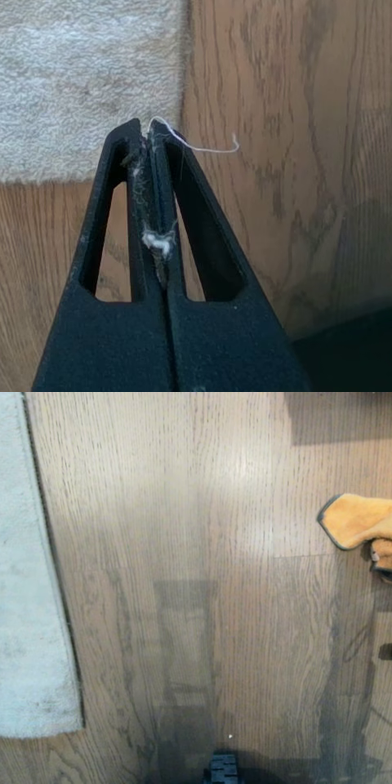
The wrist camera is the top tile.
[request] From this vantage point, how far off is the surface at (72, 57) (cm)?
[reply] 40.1 cm
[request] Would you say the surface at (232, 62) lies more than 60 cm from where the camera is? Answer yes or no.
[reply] no
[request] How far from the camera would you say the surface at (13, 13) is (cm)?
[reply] 38.4 cm
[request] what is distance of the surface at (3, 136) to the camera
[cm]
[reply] 41.9 cm
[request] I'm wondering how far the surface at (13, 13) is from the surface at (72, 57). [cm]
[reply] 5.7 cm
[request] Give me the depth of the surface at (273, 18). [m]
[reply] 0.426 m
